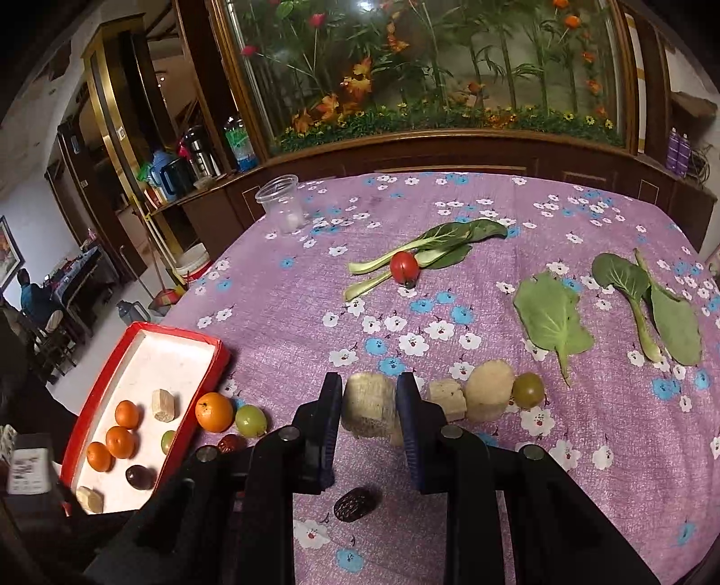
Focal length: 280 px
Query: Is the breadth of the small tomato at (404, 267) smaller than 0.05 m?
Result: yep
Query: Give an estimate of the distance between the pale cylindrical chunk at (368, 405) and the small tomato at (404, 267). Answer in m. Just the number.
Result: 0.189
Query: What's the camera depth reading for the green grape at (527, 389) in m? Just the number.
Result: 0.162
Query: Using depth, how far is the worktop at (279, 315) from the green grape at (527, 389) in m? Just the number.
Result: 0.254
